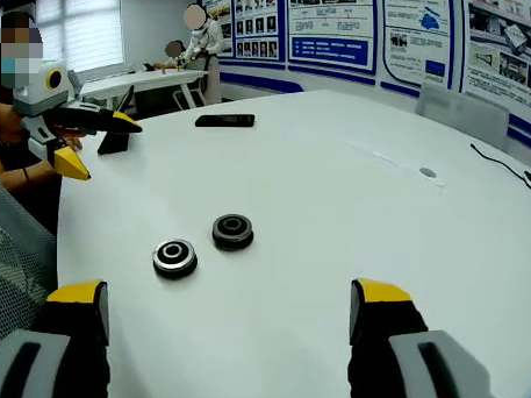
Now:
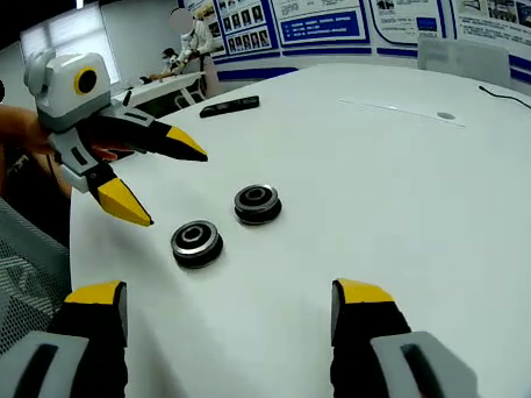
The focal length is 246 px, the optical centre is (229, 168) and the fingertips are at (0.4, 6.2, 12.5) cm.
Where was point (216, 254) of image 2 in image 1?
[191, 270]
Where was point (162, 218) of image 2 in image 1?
[145, 226]
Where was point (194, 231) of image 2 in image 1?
[174, 248]
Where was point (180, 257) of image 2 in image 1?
[159, 269]
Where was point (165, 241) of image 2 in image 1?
[147, 250]
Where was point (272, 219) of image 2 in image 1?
[244, 247]
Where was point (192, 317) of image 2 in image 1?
[166, 325]
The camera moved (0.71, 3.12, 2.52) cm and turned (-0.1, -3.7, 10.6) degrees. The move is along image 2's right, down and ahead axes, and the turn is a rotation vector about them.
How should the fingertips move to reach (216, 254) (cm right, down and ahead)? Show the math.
In image 1: (191, 270)
Lens distortion: too large to triangulate
Depth by eye ≈ 19.4 cm
Right of the camera ≈ -1.1 cm
Down from the camera ≈ 7.1 cm
Offset = (right, down, depth) - fingertips = (-1.1, 7.1, 19.4) - (0.4, 6.2, 12.5) = (-1.5, 0.9, 6.9) cm
Would the fingertips close on that exact spot? no
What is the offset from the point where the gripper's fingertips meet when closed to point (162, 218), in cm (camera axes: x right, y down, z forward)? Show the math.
In image 1: (145, 226)
Lens distortion: too large to triangulate
Depth by eye ≈ 26.7 cm
Right of the camera ≈ -7.6 cm
Down from the camera ≈ 5.6 cm
Offset = (right, down, depth) - fingertips = (-7.6, 5.6, 26.7) - (0.4, 6.2, 12.5) = (-8.0, -0.6, 14.2) cm
Would the fingertips close on that exact spot? no
